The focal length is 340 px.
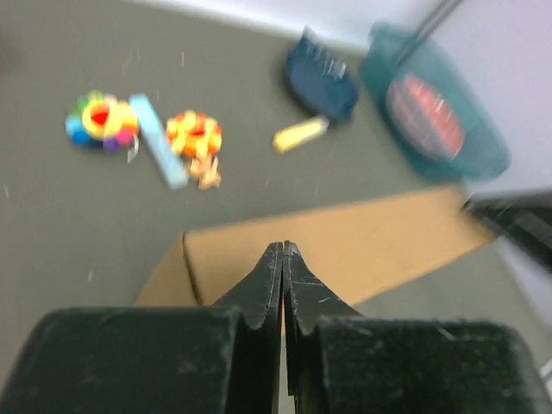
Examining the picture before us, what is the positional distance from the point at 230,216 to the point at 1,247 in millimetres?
214

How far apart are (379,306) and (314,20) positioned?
57.2 cm

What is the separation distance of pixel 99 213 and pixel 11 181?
79 mm

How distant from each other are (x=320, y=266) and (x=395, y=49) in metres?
0.758

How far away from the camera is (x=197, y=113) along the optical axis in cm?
45.0

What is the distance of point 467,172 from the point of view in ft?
1.848

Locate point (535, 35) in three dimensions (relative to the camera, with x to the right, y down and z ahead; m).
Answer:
(0.484, -0.327, 0.634)

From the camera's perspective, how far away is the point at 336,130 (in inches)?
22.85

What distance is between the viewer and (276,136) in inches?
19.15

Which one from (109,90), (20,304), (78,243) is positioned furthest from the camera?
(109,90)

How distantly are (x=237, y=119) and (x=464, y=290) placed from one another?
1.473 ft

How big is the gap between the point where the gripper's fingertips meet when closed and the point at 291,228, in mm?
46

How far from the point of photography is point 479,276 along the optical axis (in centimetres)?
58.3

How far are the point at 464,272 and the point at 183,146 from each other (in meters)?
0.494

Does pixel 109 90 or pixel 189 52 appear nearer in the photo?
pixel 109 90

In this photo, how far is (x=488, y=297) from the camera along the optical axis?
56.5 cm

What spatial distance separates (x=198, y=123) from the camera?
41.8 centimetres

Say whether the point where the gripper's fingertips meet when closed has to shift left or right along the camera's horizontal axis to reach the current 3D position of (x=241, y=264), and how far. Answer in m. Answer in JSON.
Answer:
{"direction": "left", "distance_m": 0.020}

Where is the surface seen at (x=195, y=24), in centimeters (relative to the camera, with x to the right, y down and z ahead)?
(-13.6, -29.3, 53.4)

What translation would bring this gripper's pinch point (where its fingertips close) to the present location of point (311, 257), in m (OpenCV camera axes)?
(0.017, 0.009, 0.042)

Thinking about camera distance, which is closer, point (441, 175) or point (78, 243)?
point (78, 243)

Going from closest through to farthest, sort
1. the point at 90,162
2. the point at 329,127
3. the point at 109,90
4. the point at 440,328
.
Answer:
the point at 440,328
the point at 90,162
the point at 109,90
the point at 329,127

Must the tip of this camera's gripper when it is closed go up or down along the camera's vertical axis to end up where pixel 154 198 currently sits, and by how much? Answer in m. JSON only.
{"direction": "up", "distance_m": 0.029}

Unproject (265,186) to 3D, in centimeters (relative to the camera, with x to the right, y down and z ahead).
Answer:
(-2.0, -2.8, 44.6)

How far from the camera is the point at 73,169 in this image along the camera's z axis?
13.30 inches

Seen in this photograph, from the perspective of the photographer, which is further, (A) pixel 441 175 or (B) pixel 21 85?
(A) pixel 441 175

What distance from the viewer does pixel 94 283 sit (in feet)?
0.982
